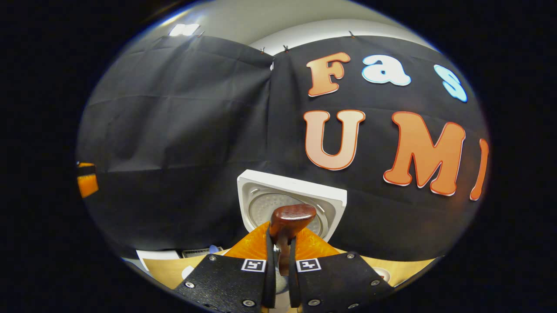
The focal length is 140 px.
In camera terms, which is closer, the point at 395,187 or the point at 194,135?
the point at 395,187

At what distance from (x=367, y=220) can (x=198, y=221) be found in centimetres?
91.8

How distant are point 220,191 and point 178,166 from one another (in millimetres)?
306

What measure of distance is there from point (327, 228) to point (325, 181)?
1.317 ft

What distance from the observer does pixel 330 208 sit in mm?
205

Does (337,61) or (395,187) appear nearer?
(395,187)

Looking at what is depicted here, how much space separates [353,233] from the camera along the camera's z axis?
482mm

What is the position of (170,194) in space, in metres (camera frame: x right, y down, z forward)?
(-0.587, 0.209, 0.562)

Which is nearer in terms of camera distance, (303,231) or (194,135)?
(303,231)

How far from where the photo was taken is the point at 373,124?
1.423 ft

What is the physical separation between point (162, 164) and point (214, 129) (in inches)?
13.85

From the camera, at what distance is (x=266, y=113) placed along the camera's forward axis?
924 millimetres

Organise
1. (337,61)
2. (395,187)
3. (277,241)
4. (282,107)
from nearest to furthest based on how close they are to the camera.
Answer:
(277,241)
(395,187)
(337,61)
(282,107)

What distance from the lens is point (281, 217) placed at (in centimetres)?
8.6

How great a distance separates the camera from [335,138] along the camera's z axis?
0.56 m

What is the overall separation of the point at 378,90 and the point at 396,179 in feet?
1.33

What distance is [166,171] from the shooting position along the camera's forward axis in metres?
0.54

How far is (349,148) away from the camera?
0.51 meters

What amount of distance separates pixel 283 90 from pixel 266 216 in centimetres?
84.8

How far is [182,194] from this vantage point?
61.3 cm

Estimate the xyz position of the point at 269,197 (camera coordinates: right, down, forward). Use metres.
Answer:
(-0.019, 0.081, 0.259)

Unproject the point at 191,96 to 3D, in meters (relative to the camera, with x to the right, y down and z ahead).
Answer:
(-0.470, -0.382, 0.564)

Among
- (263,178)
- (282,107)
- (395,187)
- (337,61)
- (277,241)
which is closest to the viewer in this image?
(277,241)
